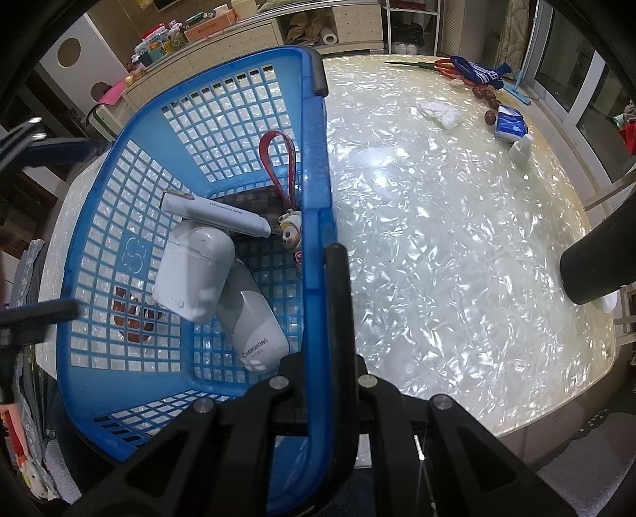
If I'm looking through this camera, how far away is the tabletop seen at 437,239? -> Approx. 7.8 in
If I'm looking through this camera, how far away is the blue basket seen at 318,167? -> Approx. 3.1 in
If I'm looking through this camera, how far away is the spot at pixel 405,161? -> Approx. 9.0 in
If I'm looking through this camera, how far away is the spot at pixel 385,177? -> Approx. 8.9 in
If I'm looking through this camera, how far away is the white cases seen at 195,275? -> Approx. 5.5 in
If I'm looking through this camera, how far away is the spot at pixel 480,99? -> Approx. 9.7 in
